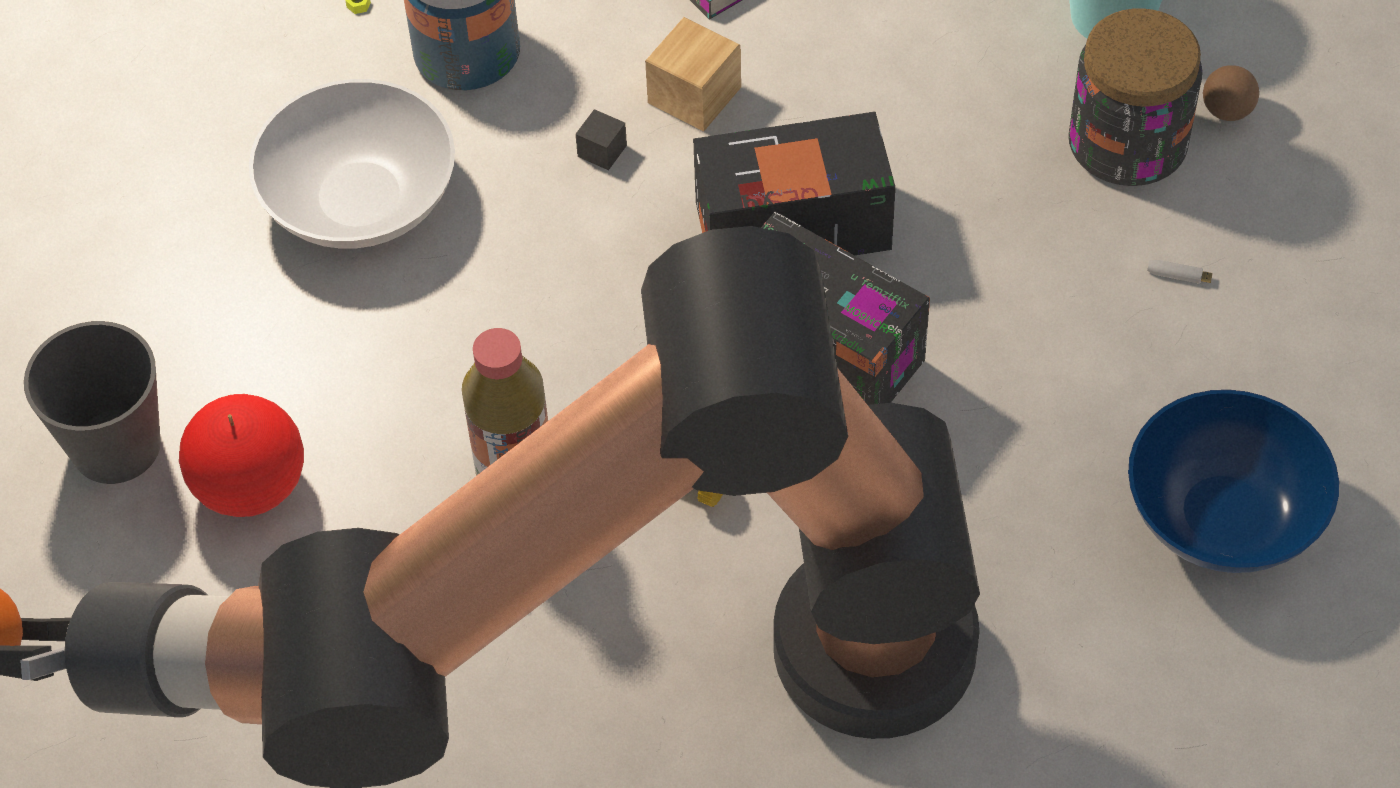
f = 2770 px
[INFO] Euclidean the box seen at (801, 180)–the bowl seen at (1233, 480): 35 centimetres
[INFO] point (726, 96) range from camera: 200 centimetres
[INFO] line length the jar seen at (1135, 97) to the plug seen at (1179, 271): 13 centimetres
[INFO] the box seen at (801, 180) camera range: 188 centimetres
